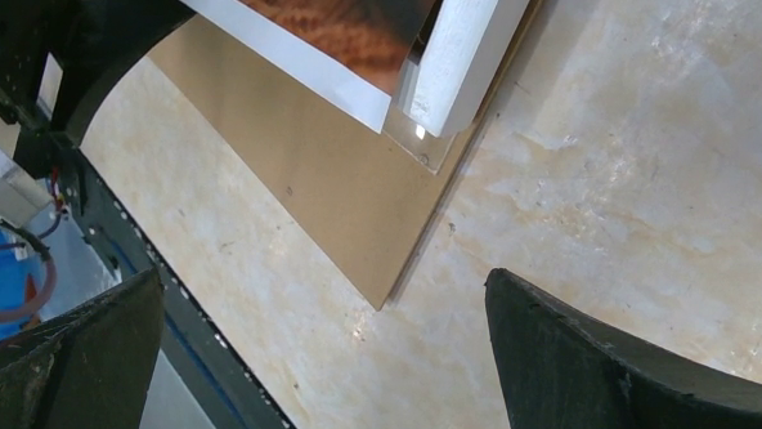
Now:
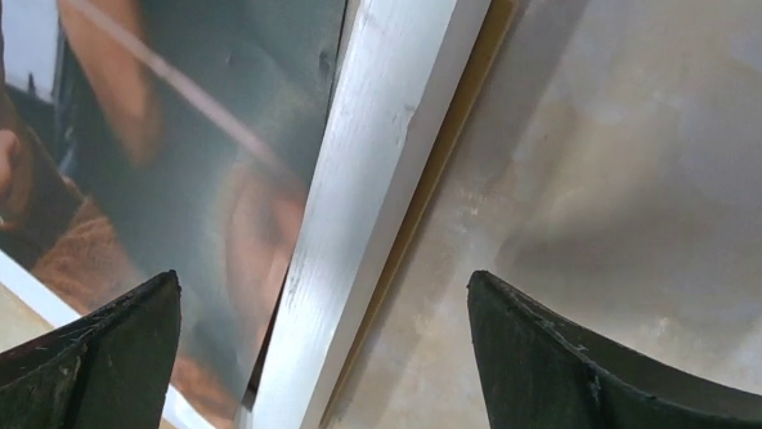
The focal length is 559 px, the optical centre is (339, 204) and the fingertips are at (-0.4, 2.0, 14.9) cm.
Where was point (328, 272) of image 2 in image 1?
out of view
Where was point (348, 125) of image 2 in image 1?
out of view
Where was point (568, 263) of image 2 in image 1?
out of view
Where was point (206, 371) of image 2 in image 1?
[378, 29]
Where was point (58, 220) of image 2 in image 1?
out of view
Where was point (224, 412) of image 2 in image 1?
[391, 65]
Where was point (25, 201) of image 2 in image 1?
out of view
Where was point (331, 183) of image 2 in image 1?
out of view
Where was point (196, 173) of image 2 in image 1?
out of view
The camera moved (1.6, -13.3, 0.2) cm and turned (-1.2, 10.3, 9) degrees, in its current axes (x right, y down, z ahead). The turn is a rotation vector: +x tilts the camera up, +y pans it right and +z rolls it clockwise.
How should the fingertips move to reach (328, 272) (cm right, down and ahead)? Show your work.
Match in image 1: out of view, so can't triangulate
Depth ≈ 15.3 cm
Right of the camera = (x - centre x) · depth / focal length = (328 - 339) · 15.3 / 559 = -0.3 cm
Down from the camera = (y - centre y) · depth / focal length = (272 - 204) · 15.3 / 559 = 1.9 cm
From the fingertips = (right, down, depth) - fingertips = (-0.3, 1.9, 15.3) - (-0.4, 2.0, 14.9) = (0.1, -0.1, 0.4) cm
Between the fingers? yes
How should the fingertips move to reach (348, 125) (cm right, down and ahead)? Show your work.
Match in image 1: out of view, so can't triangulate
Depth ≈ 13.5 cm
Right of the camera = (x - centre x) · depth / focal length = (348 - 339) · 13.5 / 559 = 0.2 cm
Down from the camera = (y - centre y) · depth / focal length = (125 - 204) · 13.5 / 559 = -1.9 cm
From the fingertips = (right, down, depth) - fingertips = (0.2, -1.9, 13.5) - (-0.4, 2.0, 14.9) = (0.6, -3.9, -1.4) cm
Between the fingers? no
